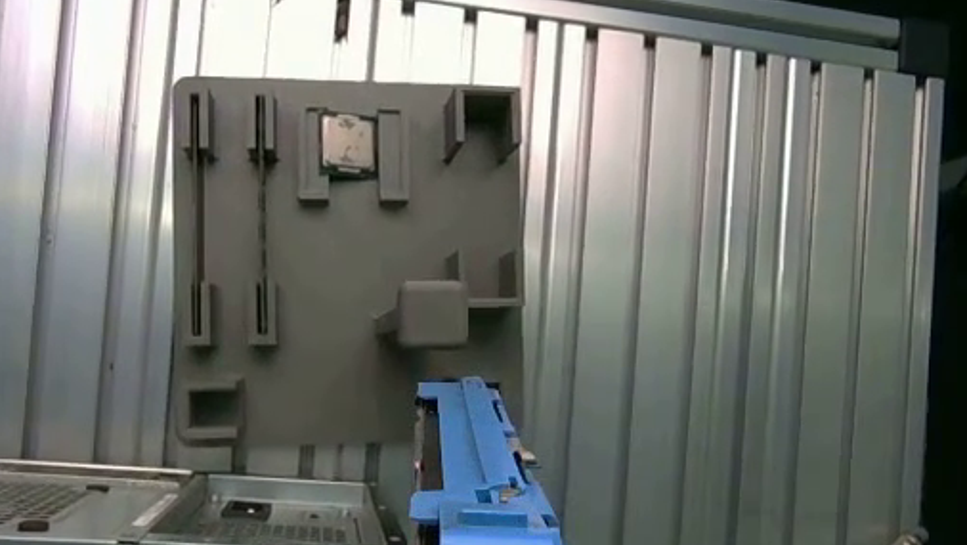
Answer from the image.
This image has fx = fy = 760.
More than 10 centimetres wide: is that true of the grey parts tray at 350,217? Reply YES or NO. YES.
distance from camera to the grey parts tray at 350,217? 45.2 centimetres.
